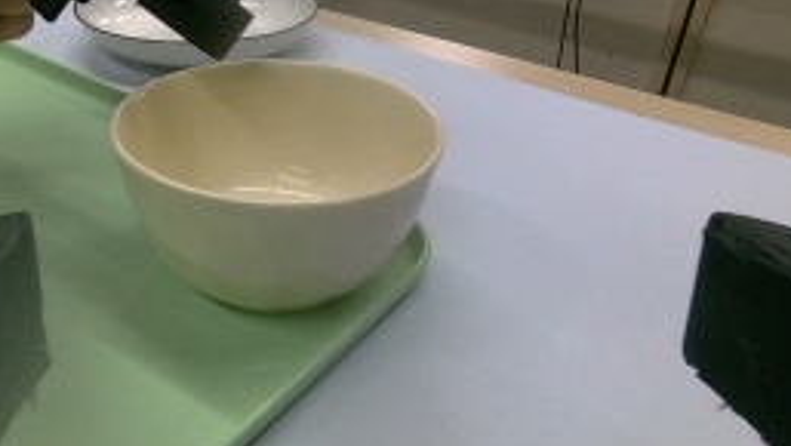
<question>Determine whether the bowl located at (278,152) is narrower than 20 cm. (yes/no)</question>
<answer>yes</answer>
